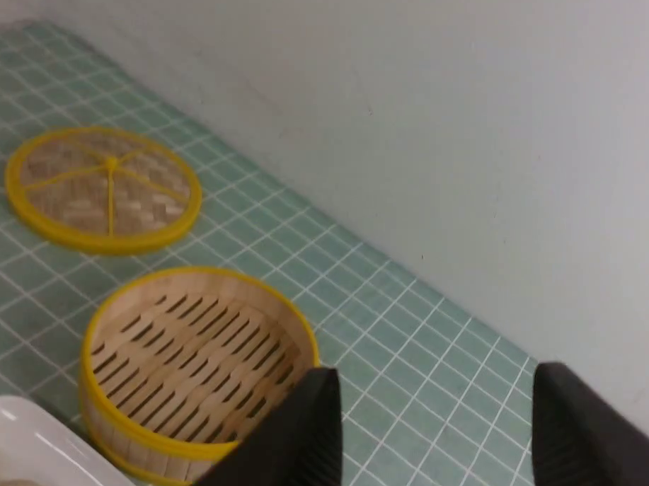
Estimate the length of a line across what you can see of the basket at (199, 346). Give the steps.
Actual span: about 23.1 cm
Opposite edges: (98, 445), (262, 283)
Apparent span = sqrt((262 - 98)^2 + (445 - 283)^2) = 231 px
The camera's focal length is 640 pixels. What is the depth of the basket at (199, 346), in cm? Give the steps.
Distance from the camera = focal length * actual span / apparent span = 640 * 23.1 / 231 = 64.0 cm
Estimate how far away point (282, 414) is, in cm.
9.6
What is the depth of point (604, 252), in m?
0.76
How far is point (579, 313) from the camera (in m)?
0.82
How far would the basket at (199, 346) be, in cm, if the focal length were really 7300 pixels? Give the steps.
Distance from the camera = focal length * actual span / apparent span = 7300 * 23.1 / 231 = 730.0 cm
